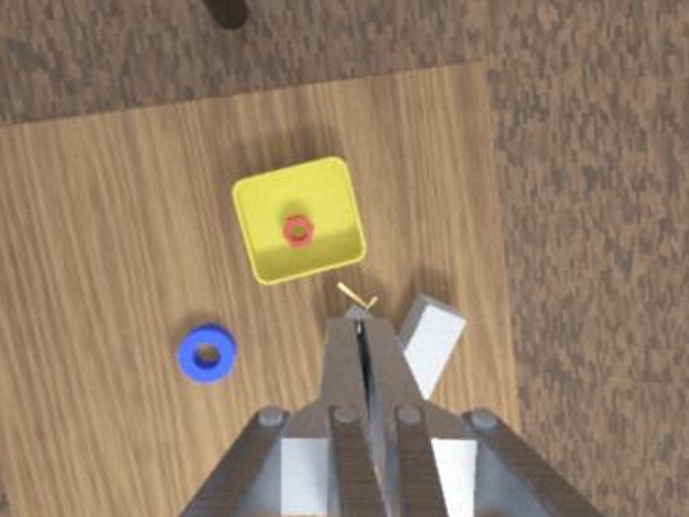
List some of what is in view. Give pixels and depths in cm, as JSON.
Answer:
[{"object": "hex key", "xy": [357, 296], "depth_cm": 51.9}, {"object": "tray", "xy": [293, 200], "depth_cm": 48.3}, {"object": "nut", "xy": [298, 240], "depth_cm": 48.3}, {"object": "block", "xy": [430, 338], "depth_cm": 50.5}]

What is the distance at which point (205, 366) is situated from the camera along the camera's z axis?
1.683 ft

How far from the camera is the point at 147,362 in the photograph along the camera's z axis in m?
0.515

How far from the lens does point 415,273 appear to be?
526mm

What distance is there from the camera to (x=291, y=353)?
20.99 inches

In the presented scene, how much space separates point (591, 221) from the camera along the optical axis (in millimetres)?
1202

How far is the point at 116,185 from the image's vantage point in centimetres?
45.9

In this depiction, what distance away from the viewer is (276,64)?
999 millimetres

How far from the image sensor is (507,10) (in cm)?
102.9
